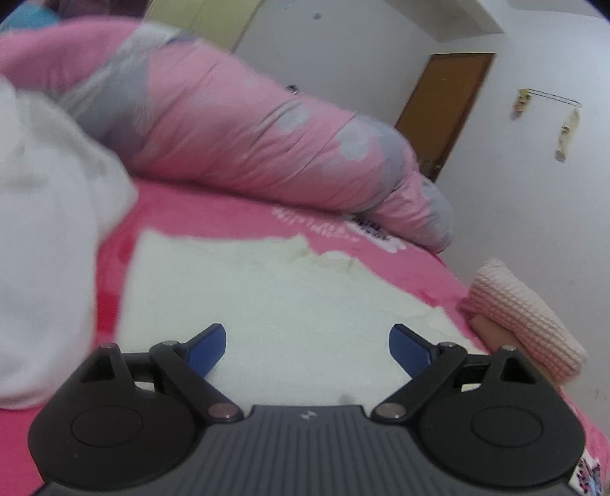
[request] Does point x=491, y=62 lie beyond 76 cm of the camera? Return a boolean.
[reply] True
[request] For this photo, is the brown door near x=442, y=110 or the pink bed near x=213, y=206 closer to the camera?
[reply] The pink bed.
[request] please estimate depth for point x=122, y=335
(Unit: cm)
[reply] 15.2 cm.
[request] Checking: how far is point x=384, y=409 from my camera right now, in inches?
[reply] 2.4 in.
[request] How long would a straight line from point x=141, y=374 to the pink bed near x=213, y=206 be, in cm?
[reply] 37.4 cm.
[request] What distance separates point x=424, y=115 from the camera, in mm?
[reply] 2006 mm.
